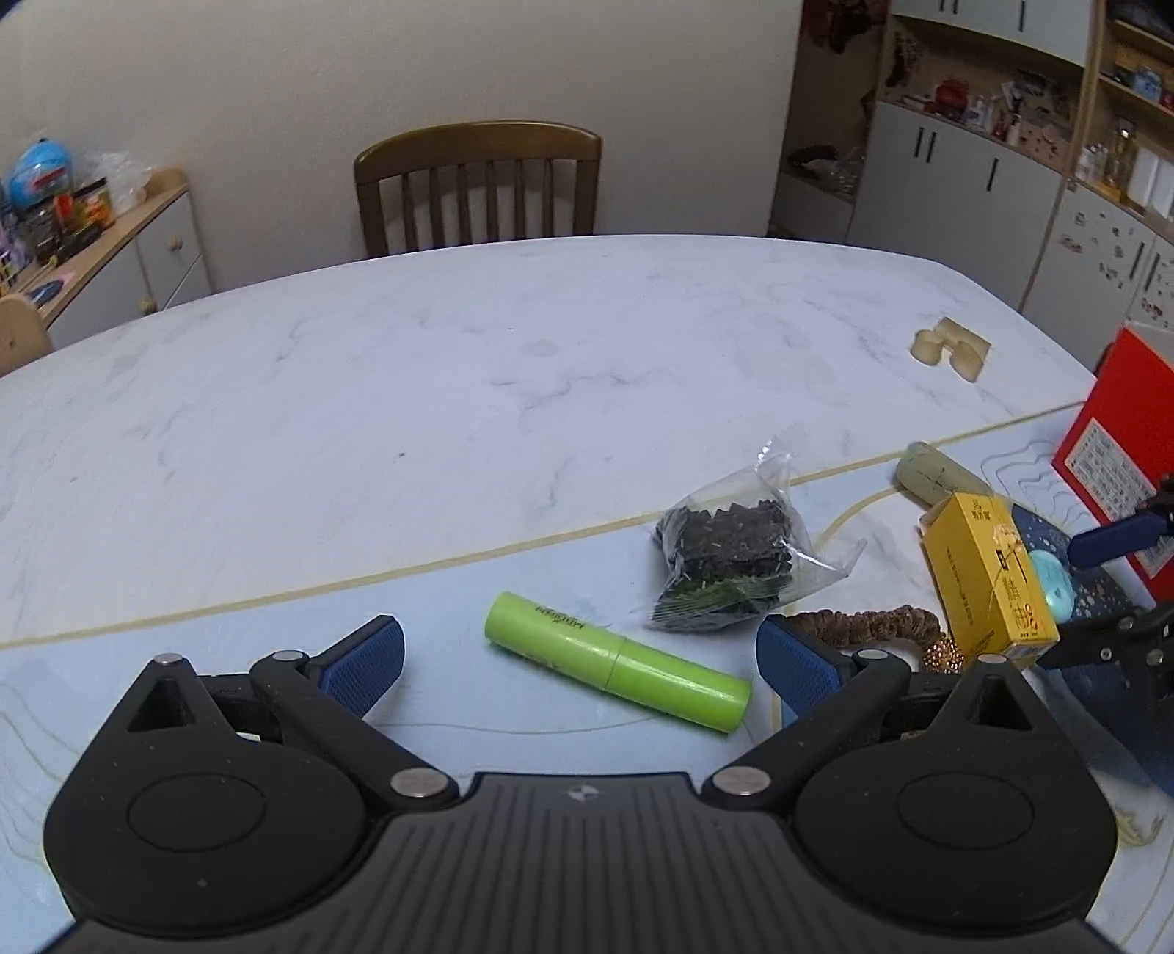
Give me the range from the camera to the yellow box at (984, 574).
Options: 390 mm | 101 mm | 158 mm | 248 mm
158 mm
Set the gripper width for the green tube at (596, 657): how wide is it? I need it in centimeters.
1.7 cm
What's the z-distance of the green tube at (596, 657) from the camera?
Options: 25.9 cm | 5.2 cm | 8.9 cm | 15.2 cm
15.2 cm
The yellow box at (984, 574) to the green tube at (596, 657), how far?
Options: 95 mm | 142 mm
142 mm
